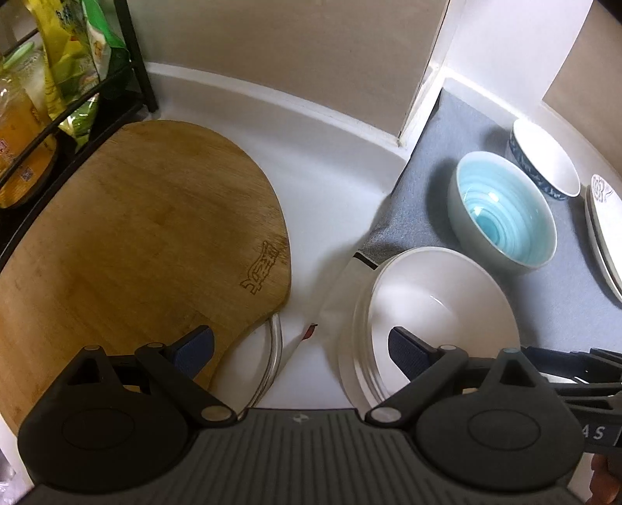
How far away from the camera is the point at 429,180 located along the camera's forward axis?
280 millimetres

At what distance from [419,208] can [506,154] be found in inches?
6.56

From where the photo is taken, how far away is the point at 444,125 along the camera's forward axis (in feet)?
1.017

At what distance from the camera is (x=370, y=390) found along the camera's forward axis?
153 mm

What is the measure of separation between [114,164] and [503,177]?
417 millimetres

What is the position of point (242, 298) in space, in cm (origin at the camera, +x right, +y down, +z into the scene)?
(-5.0, 2.7, 20.7)

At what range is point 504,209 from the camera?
10.42 inches

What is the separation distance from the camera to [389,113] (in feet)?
0.699

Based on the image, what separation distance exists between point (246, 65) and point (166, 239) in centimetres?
18.4

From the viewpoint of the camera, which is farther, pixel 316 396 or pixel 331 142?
pixel 331 142

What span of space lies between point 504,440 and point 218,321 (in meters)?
0.189

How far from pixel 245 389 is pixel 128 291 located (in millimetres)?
122

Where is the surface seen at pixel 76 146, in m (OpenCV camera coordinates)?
(-0.269, -0.132, 0.232)

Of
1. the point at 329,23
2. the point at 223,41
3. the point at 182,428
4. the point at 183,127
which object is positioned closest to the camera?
the point at 182,428

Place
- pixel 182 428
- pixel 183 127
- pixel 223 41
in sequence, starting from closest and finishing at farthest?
pixel 182 428
pixel 223 41
pixel 183 127

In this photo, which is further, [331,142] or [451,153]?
[451,153]

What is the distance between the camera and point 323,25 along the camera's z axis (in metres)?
0.166

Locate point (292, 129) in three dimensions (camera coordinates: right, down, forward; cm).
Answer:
(-1.9, -13.0, 26.8)

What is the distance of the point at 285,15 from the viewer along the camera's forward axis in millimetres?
169

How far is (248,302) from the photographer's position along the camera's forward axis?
20.6 centimetres

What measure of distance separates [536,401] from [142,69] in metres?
0.407

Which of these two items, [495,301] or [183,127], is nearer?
[495,301]

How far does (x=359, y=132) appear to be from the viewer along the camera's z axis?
0.236m
